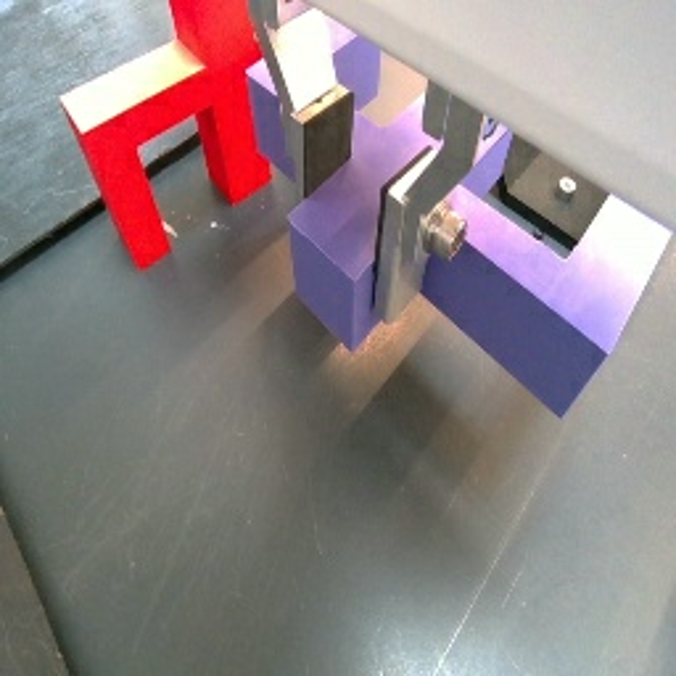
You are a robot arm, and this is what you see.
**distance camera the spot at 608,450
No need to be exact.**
18 cm

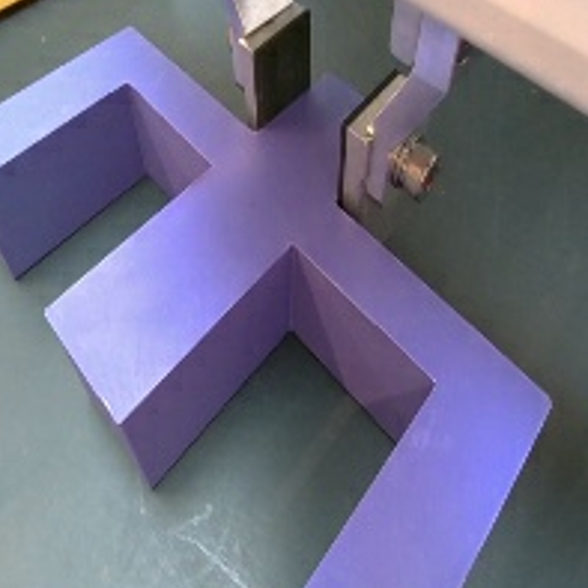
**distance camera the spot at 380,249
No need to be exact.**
12 cm

